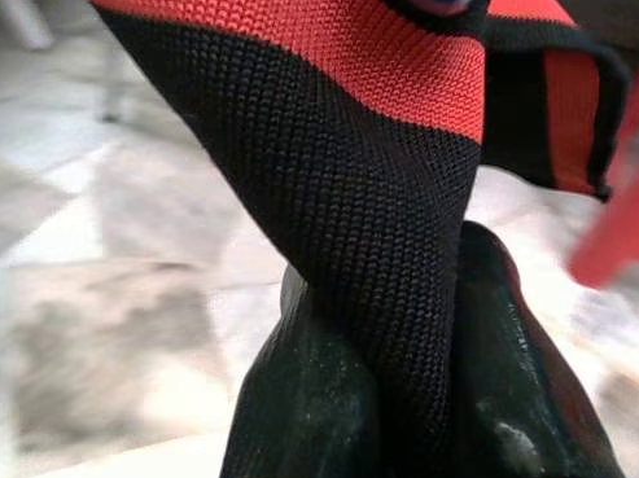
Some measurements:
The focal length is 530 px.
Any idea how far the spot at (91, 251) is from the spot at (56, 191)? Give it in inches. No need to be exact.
About 7in.
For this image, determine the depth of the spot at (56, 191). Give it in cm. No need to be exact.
I'd say 102cm.
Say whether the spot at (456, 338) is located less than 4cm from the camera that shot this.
No.
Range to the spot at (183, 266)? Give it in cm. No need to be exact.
Roughly 91cm from the viewpoint.
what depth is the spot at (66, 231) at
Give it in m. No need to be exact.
I'd say 0.96m.
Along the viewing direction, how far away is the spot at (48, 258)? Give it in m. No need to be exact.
Estimated at 0.94m.
